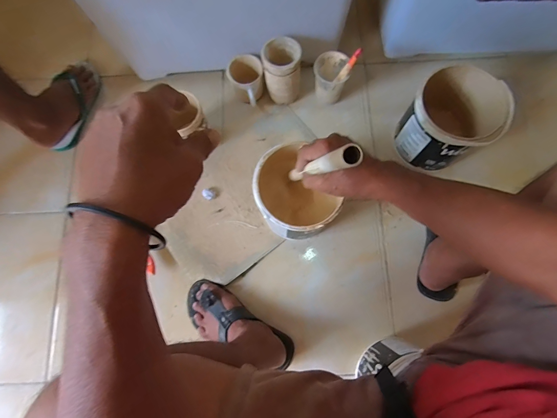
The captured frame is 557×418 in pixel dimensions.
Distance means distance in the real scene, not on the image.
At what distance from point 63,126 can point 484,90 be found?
1.012 meters

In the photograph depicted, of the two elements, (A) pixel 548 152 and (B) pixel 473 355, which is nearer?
(B) pixel 473 355

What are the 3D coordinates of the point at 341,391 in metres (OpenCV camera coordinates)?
(0.076, 0.221, 0.377)

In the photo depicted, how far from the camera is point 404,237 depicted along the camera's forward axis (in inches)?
29.60

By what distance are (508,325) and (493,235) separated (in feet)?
0.410

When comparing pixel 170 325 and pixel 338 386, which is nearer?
pixel 338 386

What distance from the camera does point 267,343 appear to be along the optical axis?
2.071 ft

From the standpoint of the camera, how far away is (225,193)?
797mm

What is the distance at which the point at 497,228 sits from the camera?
345mm

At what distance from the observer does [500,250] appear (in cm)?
34.5

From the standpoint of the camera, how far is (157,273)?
0.736 m

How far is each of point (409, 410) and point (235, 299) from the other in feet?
1.465

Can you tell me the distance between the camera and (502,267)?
347mm

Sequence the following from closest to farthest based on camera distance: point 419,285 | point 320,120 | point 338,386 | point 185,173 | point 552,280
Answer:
1. point 185,173
2. point 552,280
3. point 338,386
4. point 419,285
5. point 320,120

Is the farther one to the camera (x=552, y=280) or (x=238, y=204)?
(x=238, y=204)

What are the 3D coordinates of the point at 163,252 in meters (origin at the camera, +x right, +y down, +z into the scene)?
(-0.278, 0.105, 0.749)

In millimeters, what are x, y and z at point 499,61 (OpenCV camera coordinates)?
(598, -399, 842)

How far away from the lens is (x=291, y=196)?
0.694 m

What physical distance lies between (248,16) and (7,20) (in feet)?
1.953

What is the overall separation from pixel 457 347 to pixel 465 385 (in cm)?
9.7

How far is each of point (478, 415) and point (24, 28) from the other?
1188 mm

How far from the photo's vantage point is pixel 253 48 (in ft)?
2.684

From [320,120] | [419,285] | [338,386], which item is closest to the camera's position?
[338,386]
